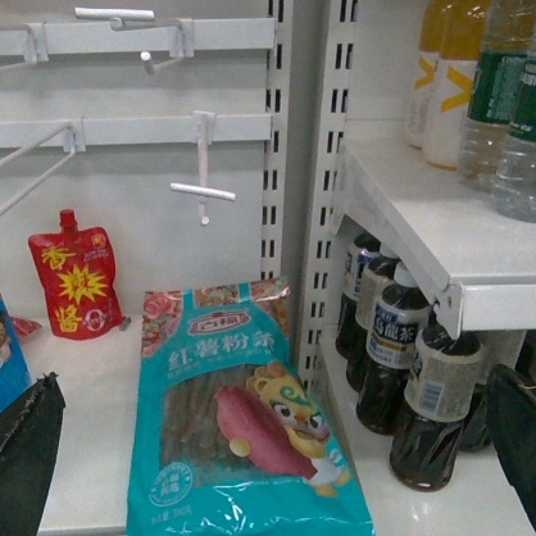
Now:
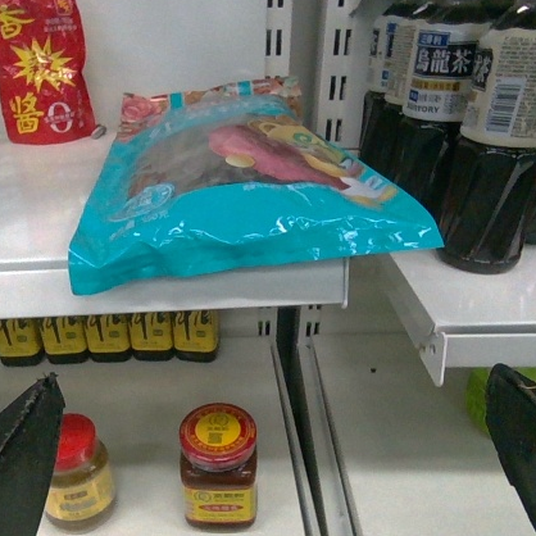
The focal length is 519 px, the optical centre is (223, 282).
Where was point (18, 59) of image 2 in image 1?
[62, 282]
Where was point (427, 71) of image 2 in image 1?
[382, 334]
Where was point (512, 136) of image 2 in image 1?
[437, 415]
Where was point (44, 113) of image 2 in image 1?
[82, 318]
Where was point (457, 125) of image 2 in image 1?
[405, 373]
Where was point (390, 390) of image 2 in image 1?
hidden
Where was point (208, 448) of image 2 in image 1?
out of view
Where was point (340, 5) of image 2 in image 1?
[321, 224]
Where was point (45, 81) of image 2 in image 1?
[83, 296]
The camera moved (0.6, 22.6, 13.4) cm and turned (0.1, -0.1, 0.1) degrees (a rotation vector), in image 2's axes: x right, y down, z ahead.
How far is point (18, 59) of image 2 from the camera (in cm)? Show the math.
Same point in image 1: (62, 282)
Lens distortion: small
Without the rotation = (62, 282) rotated by (-0.1, 0.1, -0.1) degrees = (63, 283)
Shift in y = 283 - 59 = 224 px
Pixels from centre = 283 - 282 = 1 px
Depth = (focal length · move down - pixels from centre · move ahead) / shift = (519 · 22.6 - 1 · 13.4) / 224 = (11729.4 - 13.4) / 224 = 11716 / 224 = 52.3 cm
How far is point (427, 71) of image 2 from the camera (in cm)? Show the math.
Same point in image 1: (382, 334)
Lens distortion: small
Without the rotation = (382, 334) rotated by (-0.1, 0.1, -0.1) degrees = (383, 335)
Shift in y = 335 - 71 = 264 px
Pixels from centre = 335 - 282 = 53 px
Depth = (focal length · move down - pixels from centre · move ahead) / shift = (519 · 22.6 - 53 · 13.4) / 264 = (11729.4 - 710.2) / 264 = 11019.2 / 264 = 41.7 cm
